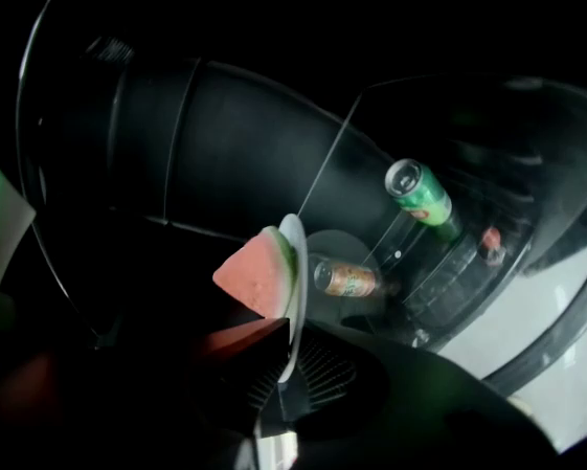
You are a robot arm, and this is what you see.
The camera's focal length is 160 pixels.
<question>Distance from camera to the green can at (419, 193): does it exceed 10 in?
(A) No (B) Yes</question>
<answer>A</answer>
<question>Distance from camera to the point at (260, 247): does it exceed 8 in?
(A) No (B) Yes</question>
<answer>A</answer>
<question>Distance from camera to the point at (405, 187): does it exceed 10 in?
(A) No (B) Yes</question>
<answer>A</answer>
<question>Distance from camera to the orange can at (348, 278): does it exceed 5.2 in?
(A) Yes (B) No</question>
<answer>A</answer>
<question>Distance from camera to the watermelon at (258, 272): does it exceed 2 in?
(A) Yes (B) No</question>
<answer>A</answer>
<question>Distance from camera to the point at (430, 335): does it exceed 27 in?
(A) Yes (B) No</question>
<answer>B</answer>
